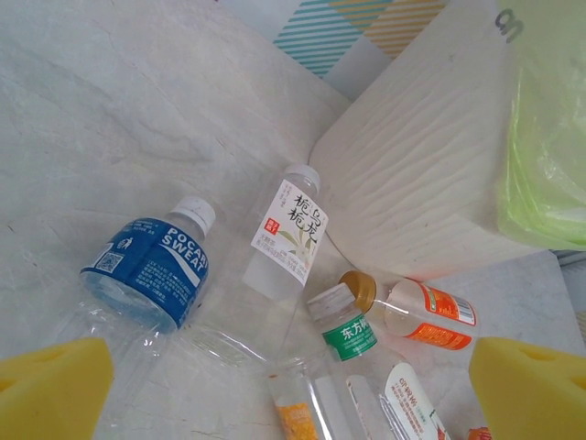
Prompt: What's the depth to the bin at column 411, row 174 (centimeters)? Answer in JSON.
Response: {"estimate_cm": 29.7}

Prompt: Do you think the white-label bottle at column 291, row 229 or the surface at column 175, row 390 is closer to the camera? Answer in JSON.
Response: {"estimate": "surface at column 175, row 390"}

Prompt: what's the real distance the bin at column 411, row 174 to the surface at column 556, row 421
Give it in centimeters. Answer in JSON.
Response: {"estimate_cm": 24.9}

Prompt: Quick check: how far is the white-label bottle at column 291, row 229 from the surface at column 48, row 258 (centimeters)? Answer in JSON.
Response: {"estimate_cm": 17.2}

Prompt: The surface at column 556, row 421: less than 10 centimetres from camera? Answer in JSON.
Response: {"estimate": true}

